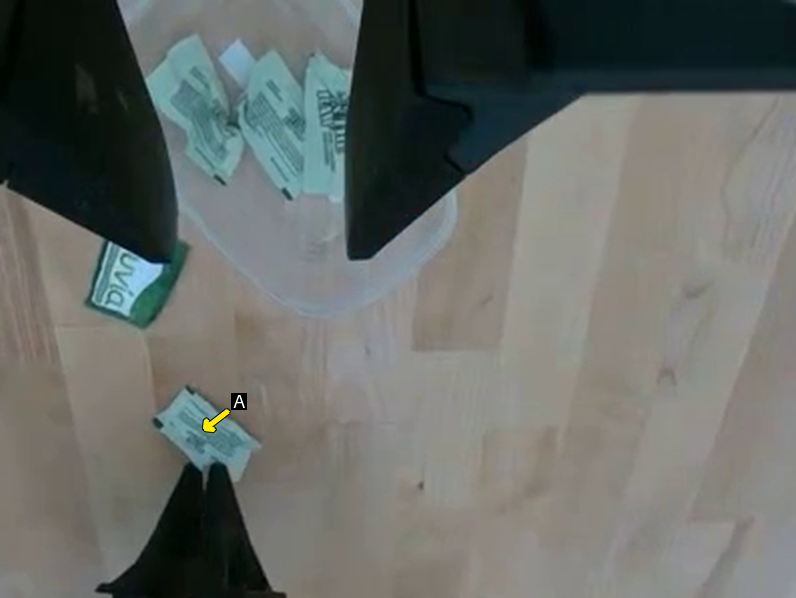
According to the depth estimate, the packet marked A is 362 mm from the camera.
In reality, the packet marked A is 33 mm wide.
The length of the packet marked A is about 56 mm.
